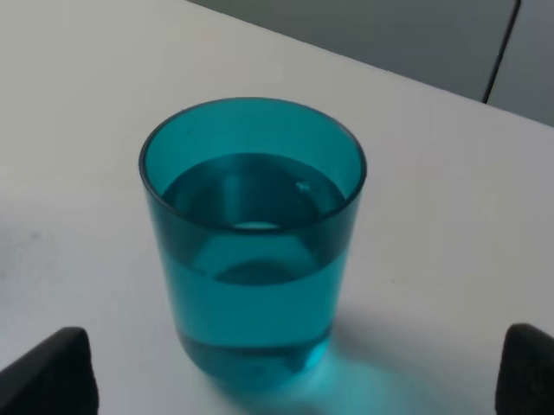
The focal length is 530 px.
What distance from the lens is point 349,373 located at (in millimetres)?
217

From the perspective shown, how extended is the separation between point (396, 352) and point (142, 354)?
4.19 inches

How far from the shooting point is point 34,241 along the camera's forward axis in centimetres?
25.8

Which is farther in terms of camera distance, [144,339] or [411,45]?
[411,45]

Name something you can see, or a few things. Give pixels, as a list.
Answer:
- cup [251, 250]

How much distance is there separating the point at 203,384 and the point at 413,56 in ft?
1.425

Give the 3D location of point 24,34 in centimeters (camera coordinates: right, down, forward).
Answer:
(-18.8, -12.9, 39.4)

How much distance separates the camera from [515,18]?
466 mm

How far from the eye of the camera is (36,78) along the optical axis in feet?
1.168

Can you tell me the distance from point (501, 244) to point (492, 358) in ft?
0.231

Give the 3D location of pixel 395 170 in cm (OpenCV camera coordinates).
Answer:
(6.9, -2.2, 31.1)

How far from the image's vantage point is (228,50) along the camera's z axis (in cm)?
39.8

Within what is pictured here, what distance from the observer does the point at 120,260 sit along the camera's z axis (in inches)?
9.93

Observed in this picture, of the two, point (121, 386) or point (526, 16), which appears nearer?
point (121, 386)

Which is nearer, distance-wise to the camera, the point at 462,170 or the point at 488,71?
the point at 462,170

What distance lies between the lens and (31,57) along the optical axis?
0.373 m

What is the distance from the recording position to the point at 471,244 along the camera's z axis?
27.2 centimetres

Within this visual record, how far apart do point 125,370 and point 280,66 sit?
0.827 ft
